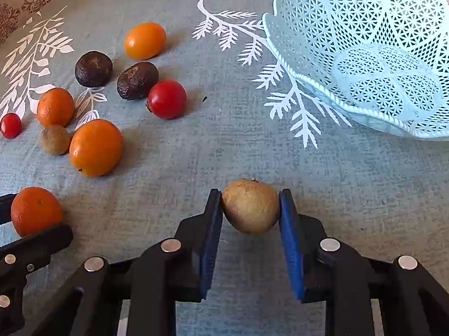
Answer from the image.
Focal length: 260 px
1. If I crop a thin strip at a time from the right side, which of the red tomato @ x=166, y=102 or the small brown fruit @ x=249, y=201 stays in the picture longer?
The red tomato.
2. To centre the light blue lattice basket @ x=407, y=66 in the frame, would a right or left pan of the camera help?
Right.
3. If a robot correctly reported which side of the small brown fruit @ x=249, y=201 the red tomato @ x=166, y=102 is on, what did it report, right or left?
Left.
4. Pulled directly away from the camera, would the small brown fruit @ x=249, y=201 lead the way ahead of the red tomato @ x=166, y=102?
No.
5. In image coordinates where y increases downward, which object has the bigger y value: the small brown fruit @ x=249, y=201 or the red tomato @ x=166, y=102?
The small brown fruit.
